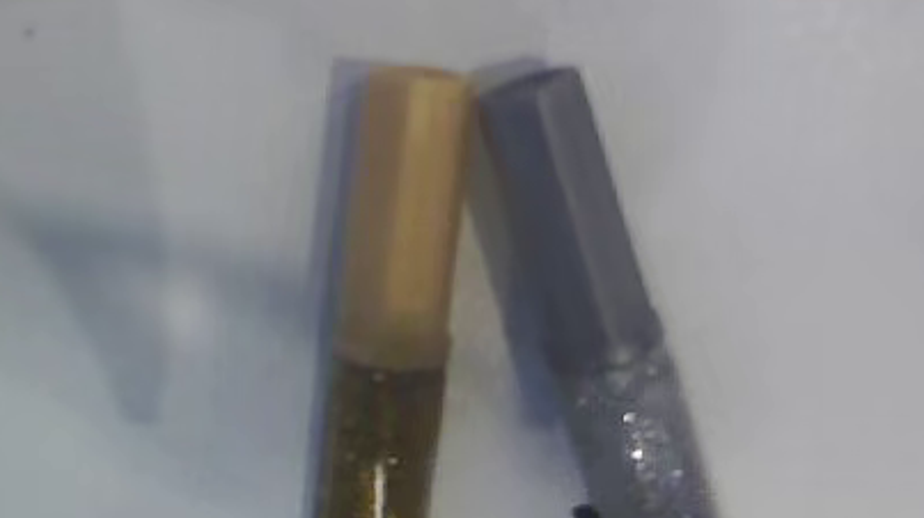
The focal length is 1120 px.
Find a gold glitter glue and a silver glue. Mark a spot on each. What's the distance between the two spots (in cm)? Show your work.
Gold glitter glue: at (379, 496), depth: about 13.2 cm
Silver glue: at (588, 303), depth: about 12.5 cm
Gap in the image plane: about 3.2 cm
Depth gap = 13.2 - 12.5 = 0.7 cm
Straight-line distance = sqrt(gap in the image plane^2 + depth gap^2) = sqrt(3.2^2 + 0.7^2) = 3.3 cm
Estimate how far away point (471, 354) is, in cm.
13.7
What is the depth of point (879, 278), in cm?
13.3
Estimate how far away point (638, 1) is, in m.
0.124
